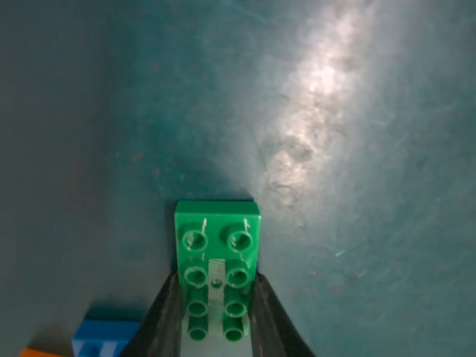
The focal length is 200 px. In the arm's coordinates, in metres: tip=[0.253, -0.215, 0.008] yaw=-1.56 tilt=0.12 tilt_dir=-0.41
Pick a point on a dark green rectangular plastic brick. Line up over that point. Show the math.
Dark green rectangular plastic brick: at (218, 232)
Spot straight below the gripper: (218, 287)
Offset right in the picture ≈ -0.001 m
Offset up in the picture ≈ 0.036 m
Picture right, in the arm's axes = (cos(yaw), sin(yaw)) = (cos(-1.56), sin(-1.56)) = (0.011, -1.000)
Picture up, in the arm's axes = (-sin(yaw), cos(yaw)) = (1.000, 0.011)
Move = offset right * picture right + offset up * picture up = -0.001 * (0.011, -1.000) + 0.036 * (1.000, 0.011) = (0.036, 0.001) m
New position = tip + move = (0.253, -0.215) + (0.036, 0.001) = (0.289, -0.214) m
Distance to move = sqrt(0.036^2 + 0.001^2) = 0.036 m
Lined up before the move (within 0.02 m)? 0.036 >= 0.02, so no
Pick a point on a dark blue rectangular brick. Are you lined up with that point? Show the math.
Dark blue rectangular brick: at (104, 338)
Spot straight below the gripper: (218, 287)
Offset right in the picture ≈ -0.055 m
Offset up in the picture ≈ -0.021 m
Picture right, in the arm's axes = (cos(yaw), sin(yaw)) = (cos(-1.56), sin(-1.56)) = (0.011, -1.000)
Picture up, in the arm's axes = (-sin(yaw), cos(yaw)) = (1.000, 0.011)
Move = offset right * picture right + offset up * picture up = -0.055 * (0.011, -1.000) + (-0.021) * (1.000, 0.011) = (-0.022, 0.055) m
New position = tip + move = (0.253, -0.215) + (-0.022, 0.055) = (0.231, -0.160) m
Distance to move = sqrt((-0.022)^2 + 0.055^2) = 0.059 m
Lined up (within 0.02 m)? 0.059 >= 0.02, so no
